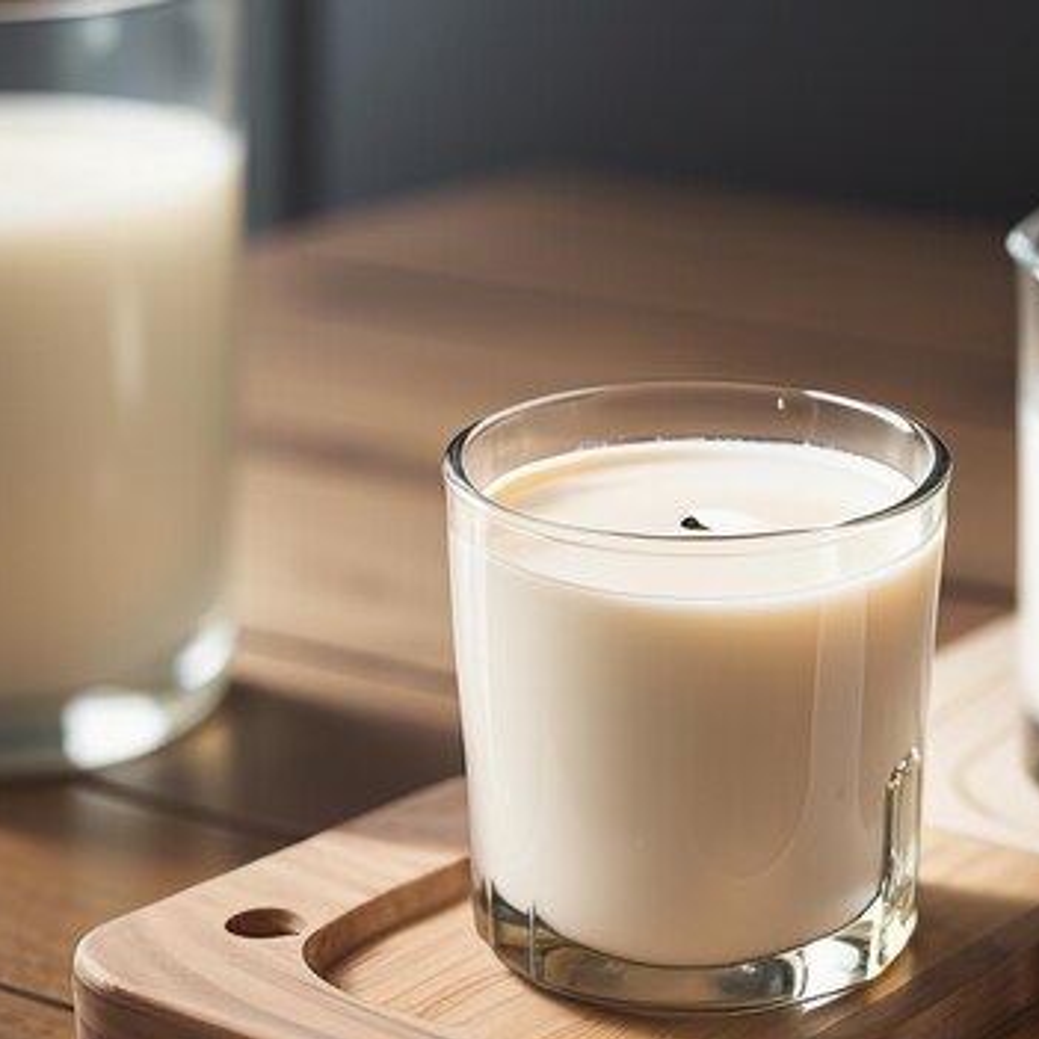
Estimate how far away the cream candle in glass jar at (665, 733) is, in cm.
68.9
